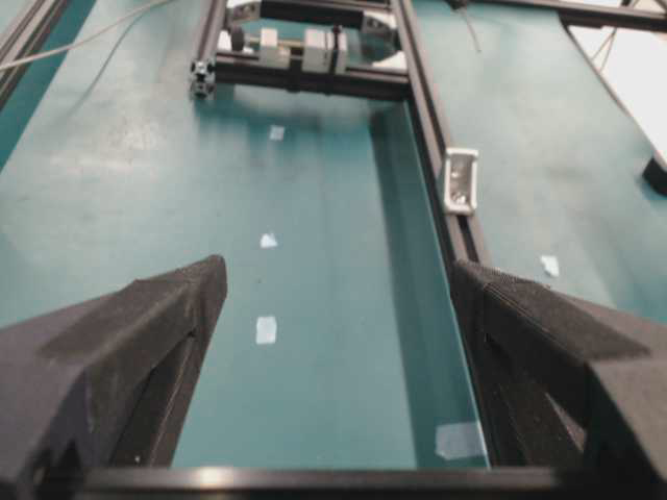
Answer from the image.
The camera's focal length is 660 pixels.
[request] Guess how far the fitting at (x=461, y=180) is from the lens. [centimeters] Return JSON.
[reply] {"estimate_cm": 39.9}
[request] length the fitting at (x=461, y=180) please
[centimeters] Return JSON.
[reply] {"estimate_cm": 3.9}
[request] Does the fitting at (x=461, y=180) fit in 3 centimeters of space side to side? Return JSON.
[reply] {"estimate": true}
